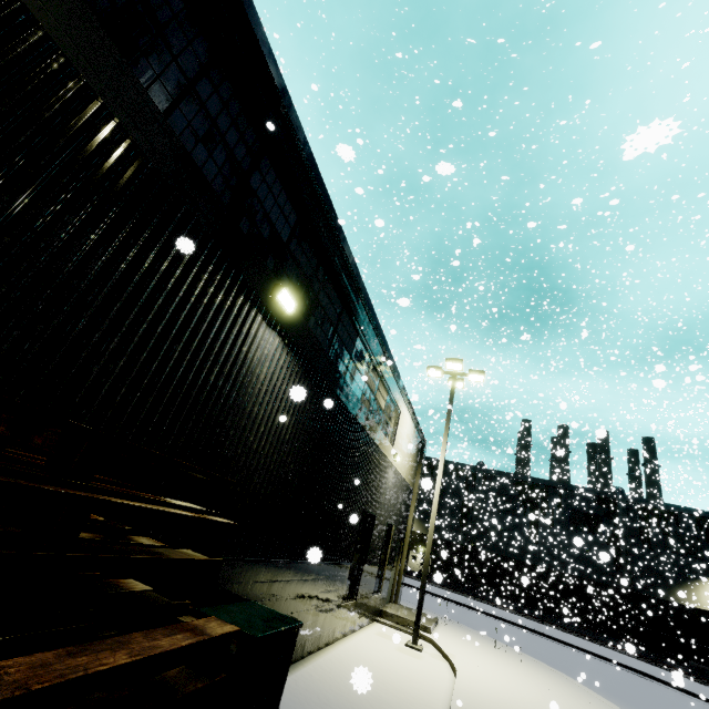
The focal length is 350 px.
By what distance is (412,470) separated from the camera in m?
17.6

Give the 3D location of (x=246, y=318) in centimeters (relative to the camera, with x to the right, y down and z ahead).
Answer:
(-154, -51, 507)

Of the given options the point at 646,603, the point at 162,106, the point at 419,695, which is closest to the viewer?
the point at 162,106

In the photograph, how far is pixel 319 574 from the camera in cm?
823

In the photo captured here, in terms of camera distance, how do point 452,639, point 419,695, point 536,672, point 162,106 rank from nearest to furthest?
point 162,106 < point 419,695 < point 536,672 < point 452,639

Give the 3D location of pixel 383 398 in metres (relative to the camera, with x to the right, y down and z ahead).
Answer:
(1.02, 1.52, 12.34)

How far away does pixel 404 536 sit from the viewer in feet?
56.6

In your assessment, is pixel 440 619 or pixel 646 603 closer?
pixel 440 619

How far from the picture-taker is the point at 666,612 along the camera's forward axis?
29.2m

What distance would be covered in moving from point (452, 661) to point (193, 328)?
12.2 metres

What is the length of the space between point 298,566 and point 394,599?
38.2 ft

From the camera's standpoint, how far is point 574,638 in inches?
1002

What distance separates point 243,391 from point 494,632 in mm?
23051

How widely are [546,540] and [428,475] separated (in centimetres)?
1693

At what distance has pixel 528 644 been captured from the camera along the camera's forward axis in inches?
757

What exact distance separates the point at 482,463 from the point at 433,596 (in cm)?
2702

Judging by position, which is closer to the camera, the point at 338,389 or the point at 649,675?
the point at 338,389

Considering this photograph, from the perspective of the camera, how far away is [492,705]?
7.69m

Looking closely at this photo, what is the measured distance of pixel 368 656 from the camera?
30.4 ft

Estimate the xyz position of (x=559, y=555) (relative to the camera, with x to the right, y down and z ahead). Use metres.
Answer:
(26.18, 25.61, 45.16)

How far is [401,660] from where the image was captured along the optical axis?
970 cm

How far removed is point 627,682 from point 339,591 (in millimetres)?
17499
